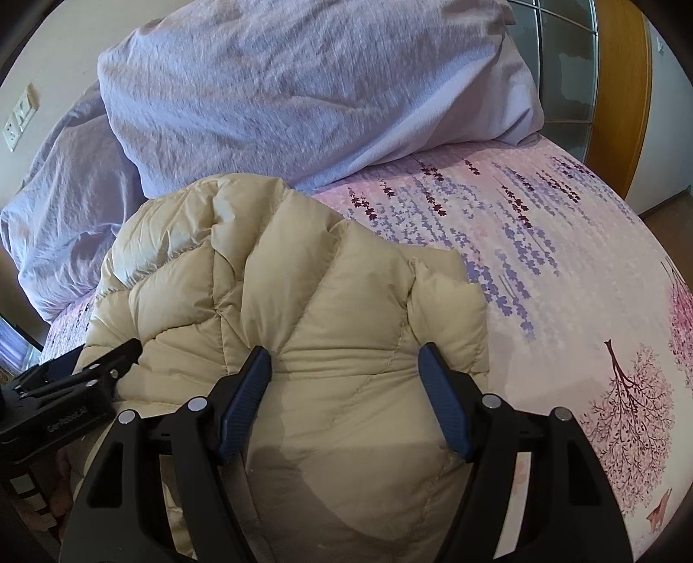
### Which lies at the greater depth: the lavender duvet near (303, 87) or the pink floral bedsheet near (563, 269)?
Probably the lavender duvet.

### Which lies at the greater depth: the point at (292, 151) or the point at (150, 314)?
Probably the point at (292, 151).

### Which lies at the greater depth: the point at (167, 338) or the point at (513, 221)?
Probably the point at (513, 221).

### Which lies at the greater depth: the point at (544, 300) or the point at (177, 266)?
Probably the point at (544, 300).

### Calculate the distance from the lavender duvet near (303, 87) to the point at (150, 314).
I'd say 25.0 centimeters.

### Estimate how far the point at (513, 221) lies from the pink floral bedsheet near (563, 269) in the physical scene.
Somewhere around 6.9 centimeters.

